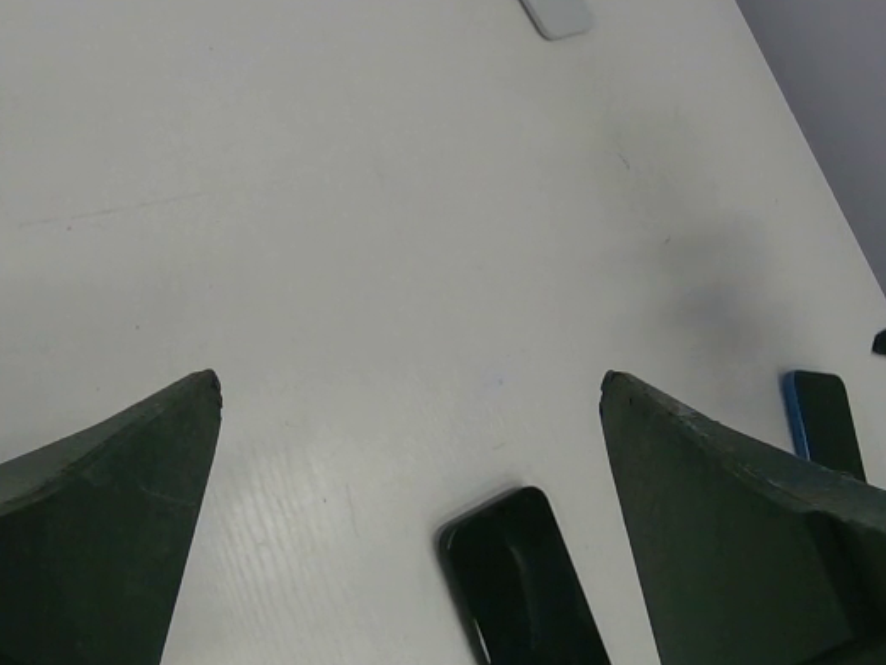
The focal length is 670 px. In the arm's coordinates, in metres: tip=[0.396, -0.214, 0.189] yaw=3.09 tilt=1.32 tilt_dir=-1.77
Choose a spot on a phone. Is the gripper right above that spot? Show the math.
Phone: at (538, 648)
Where the gripper would land: (217, 481)
Error right in the image: about 0.167 m
Error up in the image: about -0.070 m
Image right, in the arm's axes = (cos(yaw), sin(yaw)) = (cos(3.09), sin(3.09)) = (-0.999, 0.052)
Image up, in the arm's axes = (-sin(yaw), cos(yaw)) = (-0.052, -0.999)
Move = error right * image right + error up * image up = 0.167 * (-0.999, 0.052) + (-0.070) * (-0.052, -0.999) = (-0.163, 0.079) m
Target = tip + move = (0.396, -0.214) + (-0.163, 0.079) = (0.233, -0.135) m
Length of the move = sqrt((-0.163)^2 + 0.079^2) = 0.181 m
Lined up (within 0.02 m)? 0.181 >= 0.02, so no
